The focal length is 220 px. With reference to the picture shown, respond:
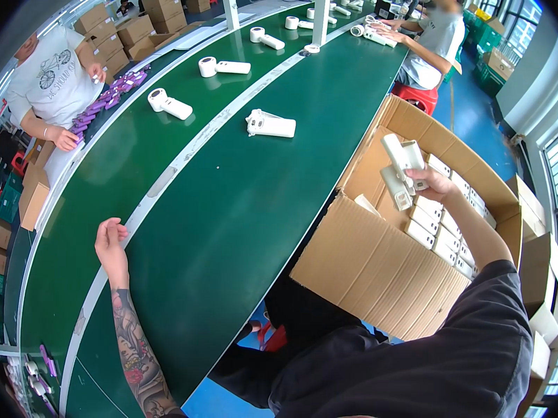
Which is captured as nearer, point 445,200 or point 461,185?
point 445,200

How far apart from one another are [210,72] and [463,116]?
100.09 inches

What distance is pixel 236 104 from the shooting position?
50.4cm

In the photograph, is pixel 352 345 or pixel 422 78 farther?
pixel 422 78

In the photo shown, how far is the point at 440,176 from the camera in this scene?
35.2cm

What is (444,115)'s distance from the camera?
4.802 feet

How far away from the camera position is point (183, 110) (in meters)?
0.49

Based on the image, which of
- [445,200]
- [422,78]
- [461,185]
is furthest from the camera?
[422,78]

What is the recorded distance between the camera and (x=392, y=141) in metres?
0.41

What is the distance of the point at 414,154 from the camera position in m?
0.39

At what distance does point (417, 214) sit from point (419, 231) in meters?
0.05

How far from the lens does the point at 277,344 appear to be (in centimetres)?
53.5

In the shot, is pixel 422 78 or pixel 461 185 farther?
pixel 422 78

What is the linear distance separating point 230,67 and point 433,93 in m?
1.30

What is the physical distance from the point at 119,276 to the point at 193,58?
2.724 ft

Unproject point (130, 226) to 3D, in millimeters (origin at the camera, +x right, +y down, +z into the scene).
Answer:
(-330, 37, 391)

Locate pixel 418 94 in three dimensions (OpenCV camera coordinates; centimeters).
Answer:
(88.6, -74.0, 101.2)

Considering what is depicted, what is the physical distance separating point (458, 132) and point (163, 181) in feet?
7.61

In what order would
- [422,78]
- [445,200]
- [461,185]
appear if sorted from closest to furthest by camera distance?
[445,200], [461,185], [422,78]

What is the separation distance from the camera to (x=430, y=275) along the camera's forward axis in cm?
35.5

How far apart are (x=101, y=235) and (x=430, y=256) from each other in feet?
2.20

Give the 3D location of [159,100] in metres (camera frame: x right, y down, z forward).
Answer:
(-0.343, -0.312, 0.486)

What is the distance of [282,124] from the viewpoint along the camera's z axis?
1.464ft
